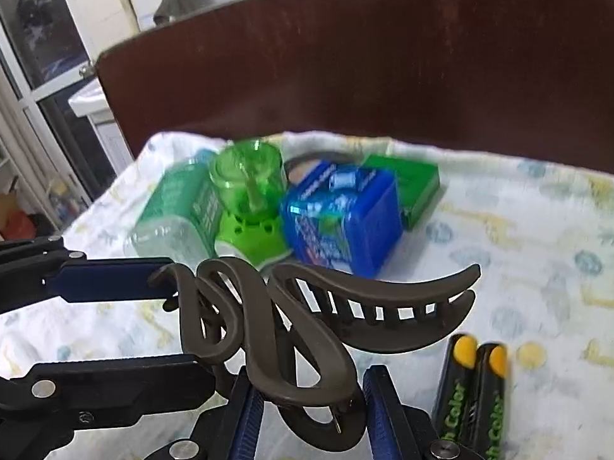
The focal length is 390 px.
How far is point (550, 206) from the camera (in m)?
0.244
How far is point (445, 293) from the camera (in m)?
0.109
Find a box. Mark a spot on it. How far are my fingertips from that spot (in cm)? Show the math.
Where the fingertips would meet: pixel (316, 383), depth ≈ 12.9 cm
Box: pixel (342, 216), depth ≈ 20.3 cm
Ahead = object depth − fingertip depth = 20.3 − 12.9 = 7.4 cm
Right of the fingertips ≈ 1.4 cm
Down from the fingertips ≈ -6.8 cm
Straight-line distance = √(ahead² + right² + down²) = √(7.4² + 1.4² + (-6.8)²) = 10.1 cm
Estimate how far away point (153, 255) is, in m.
0.245
